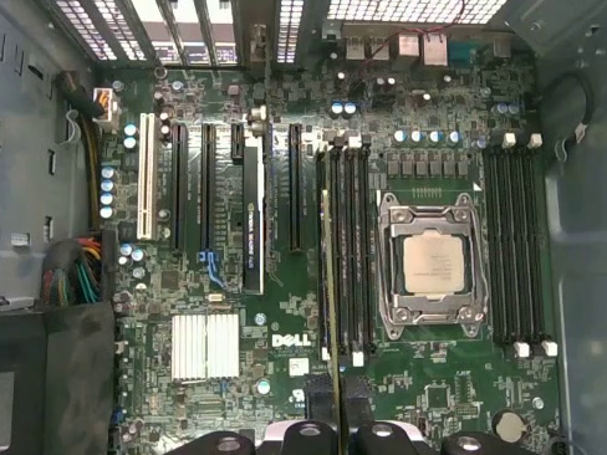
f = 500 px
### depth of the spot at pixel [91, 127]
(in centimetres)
32.3 cm.

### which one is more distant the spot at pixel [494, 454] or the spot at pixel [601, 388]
The spot at pixel [601, 388].

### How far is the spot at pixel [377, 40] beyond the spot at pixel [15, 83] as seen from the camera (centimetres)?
10.9 cm.

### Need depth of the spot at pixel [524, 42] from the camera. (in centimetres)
36.0 cm.

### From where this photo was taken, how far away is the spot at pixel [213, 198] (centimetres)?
34.0 cm.

